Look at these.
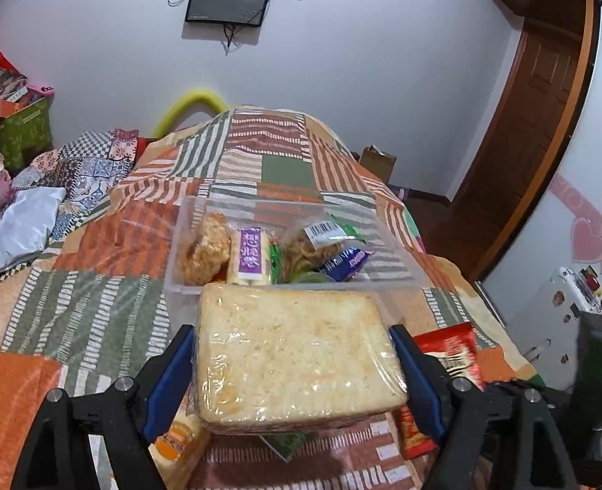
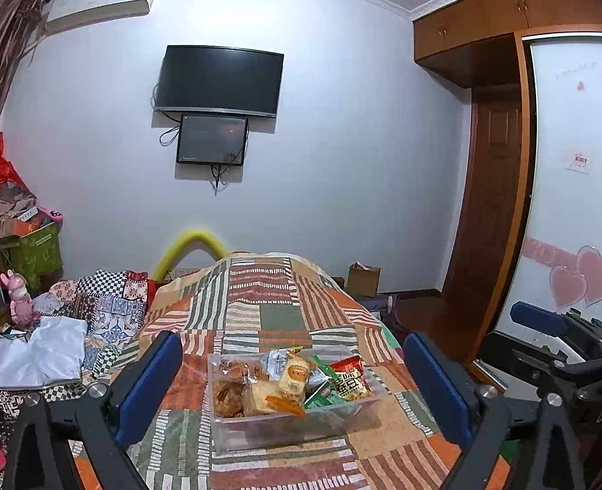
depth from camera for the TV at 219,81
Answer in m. 1.334
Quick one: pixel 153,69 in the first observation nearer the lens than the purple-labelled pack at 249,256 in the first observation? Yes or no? no
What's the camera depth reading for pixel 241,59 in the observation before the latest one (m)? 1.210
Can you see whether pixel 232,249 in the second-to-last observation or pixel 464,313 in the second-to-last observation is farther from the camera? pixel 464,313 in the second-to-last observation
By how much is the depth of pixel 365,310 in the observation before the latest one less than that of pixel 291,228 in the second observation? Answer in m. 1.698
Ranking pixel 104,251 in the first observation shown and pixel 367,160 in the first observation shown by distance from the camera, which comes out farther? pixel 367,160 in the first observation shown
